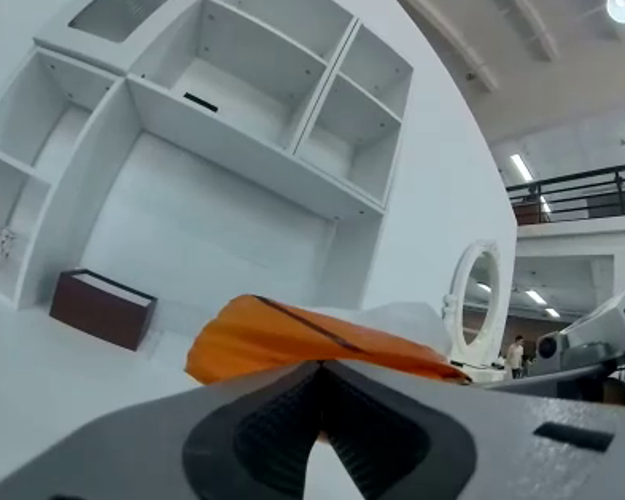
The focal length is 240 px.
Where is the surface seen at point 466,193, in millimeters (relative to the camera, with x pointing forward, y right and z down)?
(1274, 926, -336)

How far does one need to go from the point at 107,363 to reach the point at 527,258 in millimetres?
4590

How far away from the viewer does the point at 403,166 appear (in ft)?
3.336

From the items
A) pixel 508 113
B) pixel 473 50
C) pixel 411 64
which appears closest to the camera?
pixel 411 64

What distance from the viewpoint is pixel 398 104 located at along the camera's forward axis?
733 millimetres

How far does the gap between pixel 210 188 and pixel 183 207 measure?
0.318 ft

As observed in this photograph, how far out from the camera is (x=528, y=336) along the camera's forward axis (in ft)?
15.964

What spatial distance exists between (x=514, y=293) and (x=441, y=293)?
5.301m

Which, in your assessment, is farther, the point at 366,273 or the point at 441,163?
the point at 441,163

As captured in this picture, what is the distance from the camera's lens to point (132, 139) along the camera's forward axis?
0.535 metres

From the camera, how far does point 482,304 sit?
1.405m

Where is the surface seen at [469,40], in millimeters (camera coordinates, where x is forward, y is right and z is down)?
(2864, 2720, -3608)

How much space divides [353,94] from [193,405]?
0.780 m

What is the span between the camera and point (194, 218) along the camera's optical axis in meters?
0.650

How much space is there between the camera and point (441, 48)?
3315 millimetres

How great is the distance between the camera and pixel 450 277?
3.841ft

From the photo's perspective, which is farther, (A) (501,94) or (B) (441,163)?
(A) (501,94)

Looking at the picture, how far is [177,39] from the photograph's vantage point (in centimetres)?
44.5

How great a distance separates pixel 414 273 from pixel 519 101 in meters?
4.915

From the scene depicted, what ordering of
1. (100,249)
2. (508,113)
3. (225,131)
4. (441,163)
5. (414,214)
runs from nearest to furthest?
1. (225,131)
2. (100,249)
3. (414,214)
4. (441,163)
5. (508,113)

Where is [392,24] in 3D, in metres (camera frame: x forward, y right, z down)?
(1.070, 0.473, -1.346)

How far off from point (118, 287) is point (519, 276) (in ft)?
19.406

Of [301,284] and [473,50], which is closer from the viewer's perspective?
[301,284]
